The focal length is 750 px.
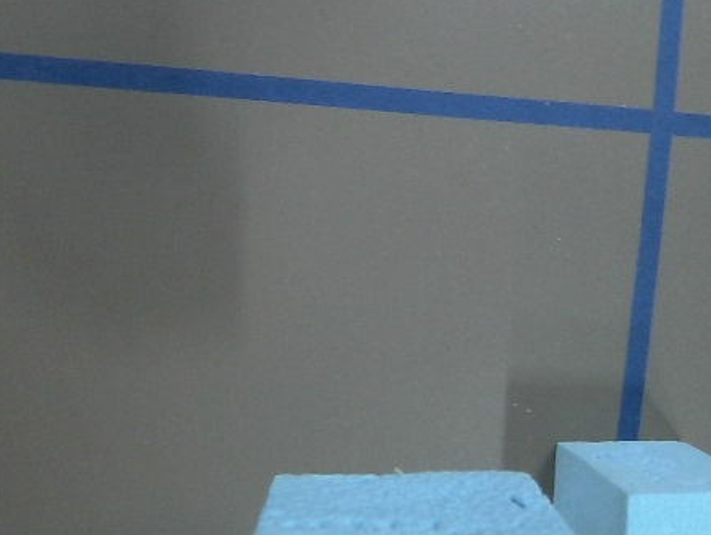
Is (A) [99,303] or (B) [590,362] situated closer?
(A) [99,303]

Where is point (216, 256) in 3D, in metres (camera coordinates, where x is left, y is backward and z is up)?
(0.056, -0.302, 0.004)

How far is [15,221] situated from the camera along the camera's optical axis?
0.954ft

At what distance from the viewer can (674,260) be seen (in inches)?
12.91

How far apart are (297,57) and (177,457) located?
169 millimetres

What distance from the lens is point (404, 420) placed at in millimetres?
319

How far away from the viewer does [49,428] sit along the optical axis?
300mm

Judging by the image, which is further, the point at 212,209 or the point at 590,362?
the point at 590,362

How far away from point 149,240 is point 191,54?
0.07 meters

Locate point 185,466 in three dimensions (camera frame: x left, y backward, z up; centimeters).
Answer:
(7.0, -30.9, -8.1)

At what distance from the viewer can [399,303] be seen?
1.029ft

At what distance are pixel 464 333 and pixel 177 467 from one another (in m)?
0.13

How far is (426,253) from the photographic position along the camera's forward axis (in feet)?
1.03

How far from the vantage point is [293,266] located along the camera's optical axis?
0.31 metres

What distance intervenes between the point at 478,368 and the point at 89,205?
0.17 meters

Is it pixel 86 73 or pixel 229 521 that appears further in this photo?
pixel 229 521

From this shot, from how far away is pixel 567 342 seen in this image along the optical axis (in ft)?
1.07

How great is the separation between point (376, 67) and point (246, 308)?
111 mm

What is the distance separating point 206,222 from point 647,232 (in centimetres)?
18.7

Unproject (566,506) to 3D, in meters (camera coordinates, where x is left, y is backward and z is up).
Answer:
(-0.087, -0.313, -0.099)

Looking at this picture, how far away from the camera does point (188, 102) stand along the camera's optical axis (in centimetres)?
29.4
